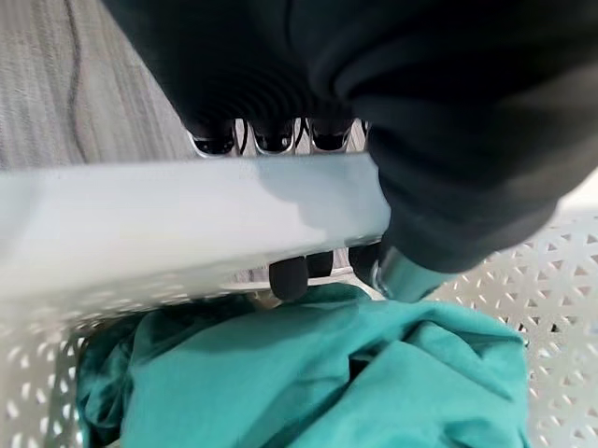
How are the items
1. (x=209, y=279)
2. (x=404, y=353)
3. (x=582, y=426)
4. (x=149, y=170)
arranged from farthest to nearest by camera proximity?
(x=582, y=426), (x=404, y=353), (x=209, y=279), (x=149, y=170)

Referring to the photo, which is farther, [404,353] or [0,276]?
[404,353]

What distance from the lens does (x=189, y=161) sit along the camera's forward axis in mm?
62

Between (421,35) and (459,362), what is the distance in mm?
131

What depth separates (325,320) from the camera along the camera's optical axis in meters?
0.120

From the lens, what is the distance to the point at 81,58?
583 millimetres

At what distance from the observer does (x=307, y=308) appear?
0.126m

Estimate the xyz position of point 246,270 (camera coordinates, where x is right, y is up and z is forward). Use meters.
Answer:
(-0.019, -0.009, 0.092)

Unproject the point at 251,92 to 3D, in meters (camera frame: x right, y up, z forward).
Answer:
(-0.011, 0.031, 0.062)

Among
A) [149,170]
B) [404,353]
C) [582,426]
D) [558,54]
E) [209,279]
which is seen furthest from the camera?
[582,426]

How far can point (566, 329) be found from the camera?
0.585 ft

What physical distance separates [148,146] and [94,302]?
2.147ft

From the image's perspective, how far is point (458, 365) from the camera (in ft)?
0.421

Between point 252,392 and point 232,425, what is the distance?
0.011 m

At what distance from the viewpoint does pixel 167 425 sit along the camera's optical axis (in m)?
0.097

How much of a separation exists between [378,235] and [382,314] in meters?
0.055

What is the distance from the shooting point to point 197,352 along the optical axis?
0.358 ft

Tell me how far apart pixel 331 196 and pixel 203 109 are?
0.037m

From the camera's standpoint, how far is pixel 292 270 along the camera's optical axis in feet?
0.334

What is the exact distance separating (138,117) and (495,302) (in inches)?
28.32

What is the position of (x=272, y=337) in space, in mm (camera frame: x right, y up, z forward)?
(-13, -37, 112)

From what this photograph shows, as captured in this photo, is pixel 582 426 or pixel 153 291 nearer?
pixel 153 291

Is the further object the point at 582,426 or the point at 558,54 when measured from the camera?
the point at 582,426
